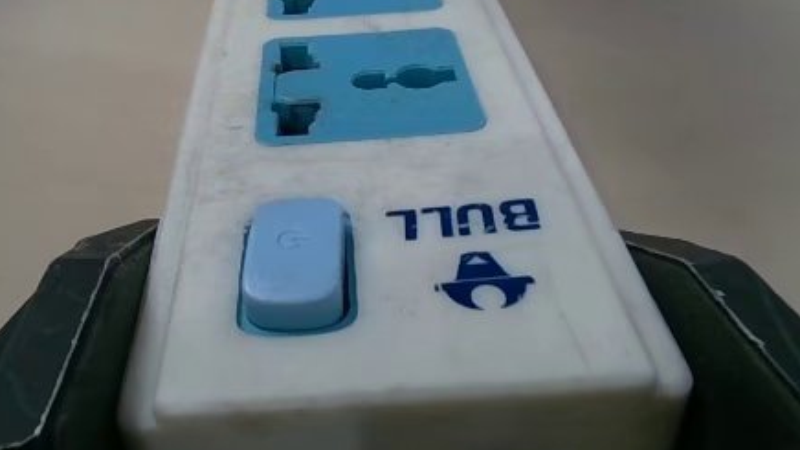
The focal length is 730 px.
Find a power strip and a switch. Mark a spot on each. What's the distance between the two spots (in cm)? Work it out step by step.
Power strip: at (402, 333), depth ≈ 6.9 cm
Switch: at (292, 287), depth ≈ 7.0 cm
Gap across the image ≈ 1.1 cm
Depth gap = 7.0 - 6.9 = 0.1 cm
Total distance = sqrt(gap across the image^2 + depth gap^2) = sqrt(1.1^2 + 0.1^2) = 1.1 cm
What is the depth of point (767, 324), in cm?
6.3
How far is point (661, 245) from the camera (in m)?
0.079
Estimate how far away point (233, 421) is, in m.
0.064
